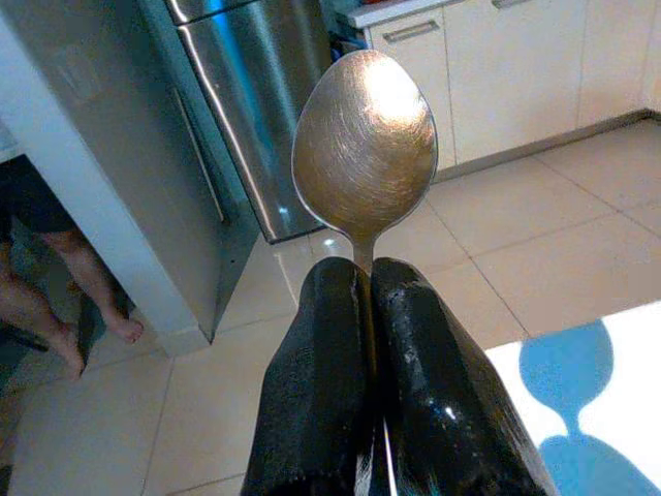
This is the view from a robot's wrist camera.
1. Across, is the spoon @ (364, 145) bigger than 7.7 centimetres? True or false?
False
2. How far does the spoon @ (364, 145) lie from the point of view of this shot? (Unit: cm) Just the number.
12.2
